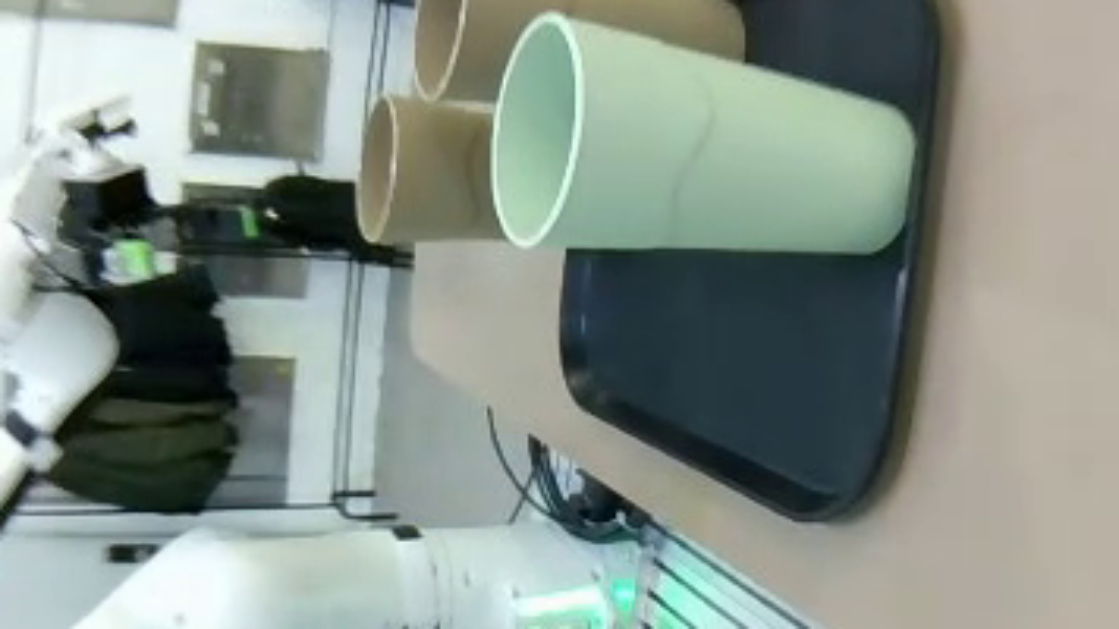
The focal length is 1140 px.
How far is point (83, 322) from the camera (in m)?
0.942
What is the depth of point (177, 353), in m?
3.885
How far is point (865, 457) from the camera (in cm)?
48.7
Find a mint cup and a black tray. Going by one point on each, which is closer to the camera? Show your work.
Mint cup: pixel (636, 139), depth ≈ 38.3 cm
Black tray: pixel (755, 366), depth ≈ 56.6 cm
Depths: 38.3 < 56.6
Closer: mint cup
